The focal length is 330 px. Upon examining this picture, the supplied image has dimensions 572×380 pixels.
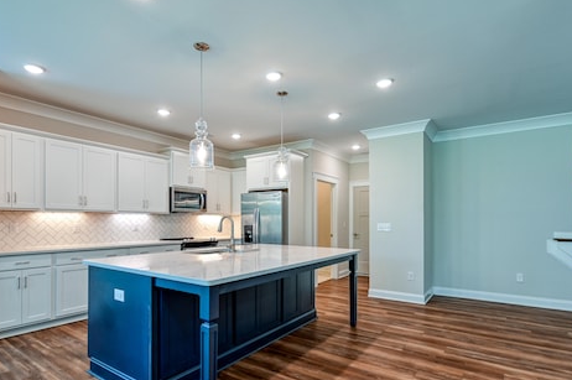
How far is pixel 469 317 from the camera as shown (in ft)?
13.8

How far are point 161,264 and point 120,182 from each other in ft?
8.94

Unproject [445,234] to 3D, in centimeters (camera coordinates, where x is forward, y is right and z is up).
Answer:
(552, 260, -76)

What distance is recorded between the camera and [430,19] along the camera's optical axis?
256cm

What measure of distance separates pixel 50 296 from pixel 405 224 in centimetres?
481

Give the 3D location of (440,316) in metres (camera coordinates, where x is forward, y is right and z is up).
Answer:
(4.25, 1.98, -1.66)

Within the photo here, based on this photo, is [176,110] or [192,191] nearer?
[176,110]

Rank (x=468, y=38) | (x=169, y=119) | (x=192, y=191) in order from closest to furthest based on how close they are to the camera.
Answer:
(x=468, y=38) → (x=169, y=119) → (x=192, y=191)

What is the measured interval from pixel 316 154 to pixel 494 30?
148 inches

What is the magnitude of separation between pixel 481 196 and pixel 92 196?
5.73 m

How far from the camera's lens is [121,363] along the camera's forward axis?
2.24m

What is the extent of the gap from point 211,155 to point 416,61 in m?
2.09

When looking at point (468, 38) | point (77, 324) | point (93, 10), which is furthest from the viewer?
point (77, 324)

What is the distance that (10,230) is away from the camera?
367 centimetres

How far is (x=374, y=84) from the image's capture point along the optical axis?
3.70 meters

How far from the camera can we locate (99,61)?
3032 mm

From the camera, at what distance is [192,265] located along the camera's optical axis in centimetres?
239

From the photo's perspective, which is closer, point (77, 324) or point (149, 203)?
point (77, 324)

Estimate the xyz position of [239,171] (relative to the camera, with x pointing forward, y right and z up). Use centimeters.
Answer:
(651, -94, 34)

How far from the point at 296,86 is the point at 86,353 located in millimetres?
3411

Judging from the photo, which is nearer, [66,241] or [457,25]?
[457,25]

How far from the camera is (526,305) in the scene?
4849 millimetres

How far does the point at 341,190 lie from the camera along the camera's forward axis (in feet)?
23.5
